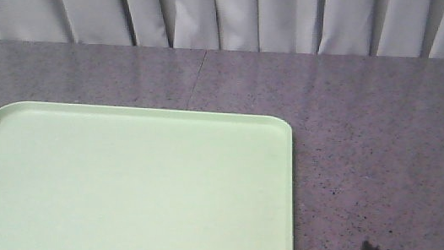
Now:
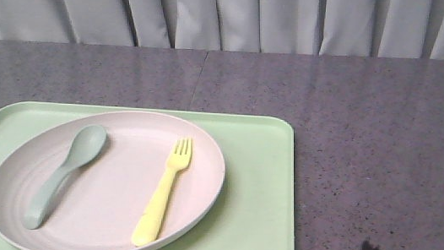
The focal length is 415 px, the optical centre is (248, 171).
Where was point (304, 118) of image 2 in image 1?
[303, 117]
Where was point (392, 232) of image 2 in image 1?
[390, 231]
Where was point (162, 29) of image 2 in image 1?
[161, 29]
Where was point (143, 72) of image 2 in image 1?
[142, 71]
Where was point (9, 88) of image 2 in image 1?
[7, 88]
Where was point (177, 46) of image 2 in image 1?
[176, 46]
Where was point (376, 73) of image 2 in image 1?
[374, 73]
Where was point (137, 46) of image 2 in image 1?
[135, 45]
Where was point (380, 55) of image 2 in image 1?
[379, 54]
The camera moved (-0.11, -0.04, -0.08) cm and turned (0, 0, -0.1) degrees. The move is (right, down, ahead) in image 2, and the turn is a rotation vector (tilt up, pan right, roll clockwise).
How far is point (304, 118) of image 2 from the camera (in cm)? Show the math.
Match in image 1: (303, 117)
Lens distortion: small
With the camera's turn undone = (303, 117) rotated by (0, 0, 0.1) degrees = (303, 117)
Disparity in x = 303 - 304 = -1 px, too small to triangulate
Depth ≈ 56.1 cm
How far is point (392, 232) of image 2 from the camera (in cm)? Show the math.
Match in image 1: (390, 231)
Lens distortion: small
With the camera's turn undone = (390, 231) rotated by (0, 0, 0.1) degrees = (390, 231)
Disparity in x = 390 - 392 = -2 px, too small to triangulate
Depth ≈ 40.0 cm
